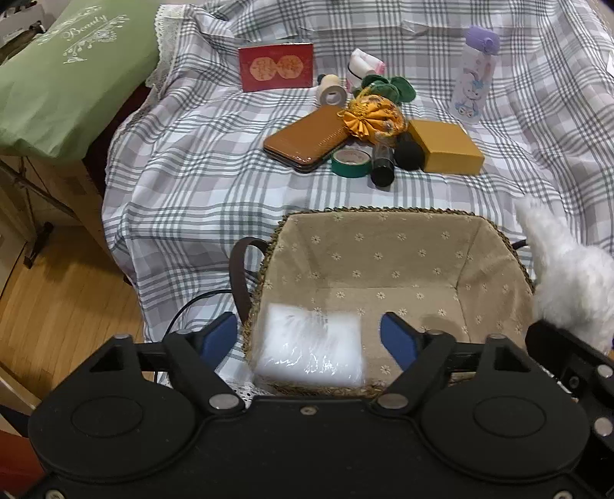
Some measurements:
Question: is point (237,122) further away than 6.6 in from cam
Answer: yes

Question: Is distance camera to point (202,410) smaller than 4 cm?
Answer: no

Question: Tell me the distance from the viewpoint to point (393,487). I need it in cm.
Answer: Close to 3.5 cm.

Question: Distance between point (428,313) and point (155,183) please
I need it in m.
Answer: I'd say 0.364 m.

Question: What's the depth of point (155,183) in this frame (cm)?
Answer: Looks like 32.5 cm.

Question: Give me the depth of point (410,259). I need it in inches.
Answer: Around 11.9 in.

